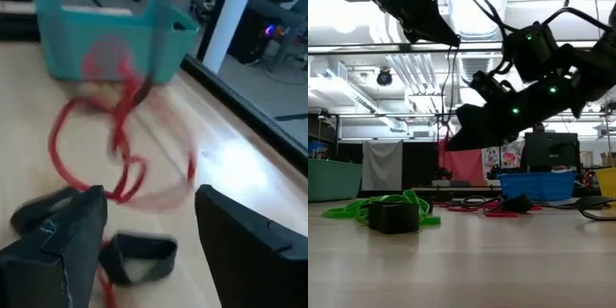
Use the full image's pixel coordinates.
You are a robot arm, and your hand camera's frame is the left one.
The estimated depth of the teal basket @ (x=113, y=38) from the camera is 312 mm.
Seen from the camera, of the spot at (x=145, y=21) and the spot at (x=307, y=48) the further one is the spot at (x=307, y=48).
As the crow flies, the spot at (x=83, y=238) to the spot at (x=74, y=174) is 172 mm.
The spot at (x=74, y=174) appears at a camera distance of 234 mm.
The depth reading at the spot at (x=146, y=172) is 258 mm.
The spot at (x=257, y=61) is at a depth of 3006 mm.
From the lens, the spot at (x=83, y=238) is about 70 mm away.
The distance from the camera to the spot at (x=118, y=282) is 172 mm.
